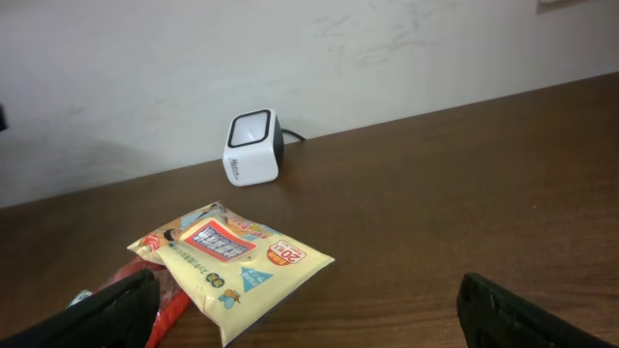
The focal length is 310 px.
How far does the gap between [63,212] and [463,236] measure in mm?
750

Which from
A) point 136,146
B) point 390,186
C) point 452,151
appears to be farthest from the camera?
point 136,146

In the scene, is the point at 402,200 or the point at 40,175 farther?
the point at 40,175

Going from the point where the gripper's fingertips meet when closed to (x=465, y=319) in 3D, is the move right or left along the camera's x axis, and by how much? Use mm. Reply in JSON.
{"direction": "right", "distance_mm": 46}

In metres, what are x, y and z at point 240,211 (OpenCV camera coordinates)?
(-0.100, 0.057, 0.472)

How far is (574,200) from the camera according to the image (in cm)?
31.5

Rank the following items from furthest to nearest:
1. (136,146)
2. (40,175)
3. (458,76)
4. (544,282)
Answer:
(40,175) → (136,146) → (458,76) → (544,282)

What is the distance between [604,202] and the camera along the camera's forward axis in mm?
303

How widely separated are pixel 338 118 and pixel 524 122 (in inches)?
12.05

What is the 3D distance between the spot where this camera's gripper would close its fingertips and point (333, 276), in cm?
23.3

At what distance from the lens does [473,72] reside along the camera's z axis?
1.823 ft

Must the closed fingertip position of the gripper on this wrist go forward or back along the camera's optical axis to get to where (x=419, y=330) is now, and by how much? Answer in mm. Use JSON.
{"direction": "forward", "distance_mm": 152}

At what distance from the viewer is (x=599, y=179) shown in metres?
0.331

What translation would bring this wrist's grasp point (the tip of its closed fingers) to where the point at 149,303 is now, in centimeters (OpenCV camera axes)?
(-4.5, 0.3, -0.5)

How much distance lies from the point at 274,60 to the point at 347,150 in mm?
211

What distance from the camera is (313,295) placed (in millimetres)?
302

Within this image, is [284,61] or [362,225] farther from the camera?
[284,61]

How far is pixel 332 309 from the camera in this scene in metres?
0.283

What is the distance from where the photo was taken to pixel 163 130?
0.650 metres

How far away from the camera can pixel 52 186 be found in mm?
738

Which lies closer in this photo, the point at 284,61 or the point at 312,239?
the point at 312,239

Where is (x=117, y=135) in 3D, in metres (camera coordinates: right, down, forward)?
(-0.403, -0.079, 0.663)

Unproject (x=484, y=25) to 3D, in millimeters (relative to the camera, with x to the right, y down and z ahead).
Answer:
(296, -246, 518)

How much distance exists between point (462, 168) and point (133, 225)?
0.513 metres

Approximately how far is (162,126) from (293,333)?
52.8cm

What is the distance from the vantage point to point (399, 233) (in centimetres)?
34.3

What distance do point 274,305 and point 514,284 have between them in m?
0.202
